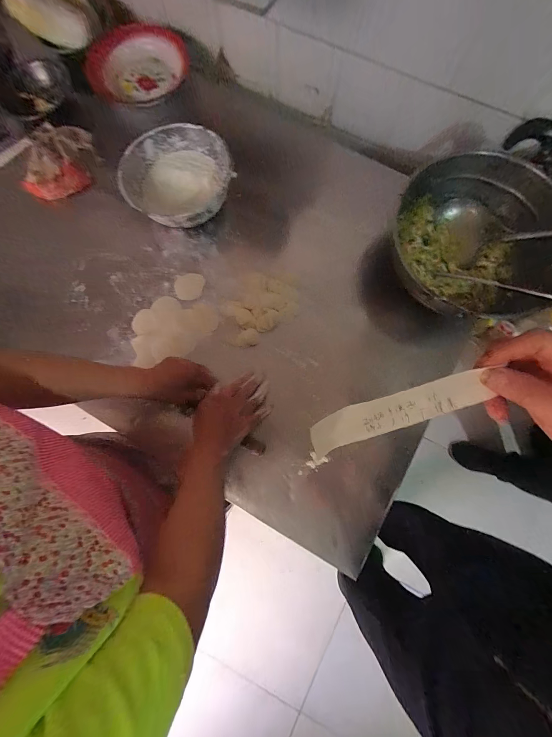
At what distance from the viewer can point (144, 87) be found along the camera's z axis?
67.2 cm

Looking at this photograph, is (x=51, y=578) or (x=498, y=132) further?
(x=498, y=132)

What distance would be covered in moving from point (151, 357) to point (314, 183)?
57.2 cm

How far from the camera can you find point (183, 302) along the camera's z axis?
59.9cm

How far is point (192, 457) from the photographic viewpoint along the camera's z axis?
51.2 cm

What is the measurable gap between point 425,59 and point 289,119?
0.309 meters

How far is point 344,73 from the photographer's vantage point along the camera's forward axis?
2.129ft

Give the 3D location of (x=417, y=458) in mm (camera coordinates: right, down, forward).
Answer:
(639, 409, 1279)

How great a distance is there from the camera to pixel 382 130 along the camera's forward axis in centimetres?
76.6

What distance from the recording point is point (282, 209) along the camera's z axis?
73.2 centimetres

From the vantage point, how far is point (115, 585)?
0.218 meters

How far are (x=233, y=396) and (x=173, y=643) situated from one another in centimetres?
34.5

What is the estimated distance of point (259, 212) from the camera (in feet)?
2.428

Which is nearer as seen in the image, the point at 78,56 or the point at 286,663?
the point at 78,56

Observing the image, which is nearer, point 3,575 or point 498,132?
point 3,575

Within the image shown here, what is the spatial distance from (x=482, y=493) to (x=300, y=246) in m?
1.288

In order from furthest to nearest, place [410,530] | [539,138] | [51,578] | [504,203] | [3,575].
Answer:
1. [410,530]
2. [504,203]
3. [539,138]
4. [51,578]
5. [3,575]

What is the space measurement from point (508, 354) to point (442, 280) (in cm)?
39.2

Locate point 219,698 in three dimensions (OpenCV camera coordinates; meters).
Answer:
(-0.233, 1.371, 1.175)

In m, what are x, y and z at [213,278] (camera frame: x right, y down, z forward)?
(-0.134, -0.192, 0.605)

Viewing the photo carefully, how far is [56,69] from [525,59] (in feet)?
3.163

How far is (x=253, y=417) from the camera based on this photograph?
1.731 ft

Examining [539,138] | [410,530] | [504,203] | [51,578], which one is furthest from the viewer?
[410,530]
